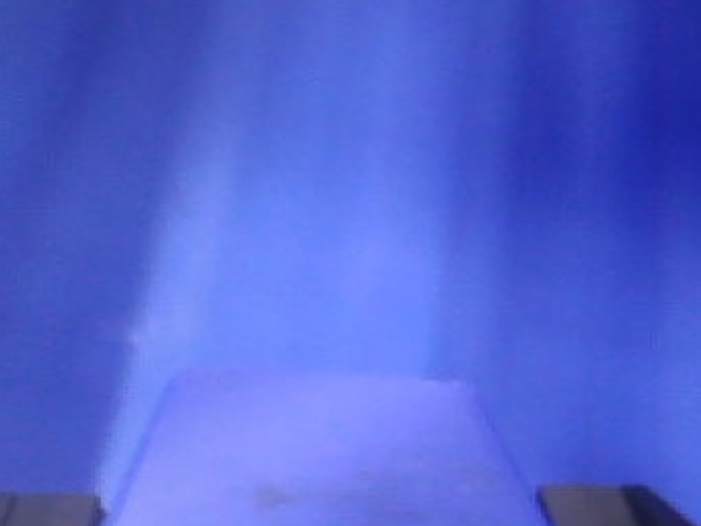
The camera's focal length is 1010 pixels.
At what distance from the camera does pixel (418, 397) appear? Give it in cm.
about 11.7 cm

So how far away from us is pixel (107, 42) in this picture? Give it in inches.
about 19.1 in

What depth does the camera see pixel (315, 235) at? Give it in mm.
about 449 mm

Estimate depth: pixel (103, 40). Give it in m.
about 0.486 m

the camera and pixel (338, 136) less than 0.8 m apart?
yes

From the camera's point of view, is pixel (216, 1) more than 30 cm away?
yes

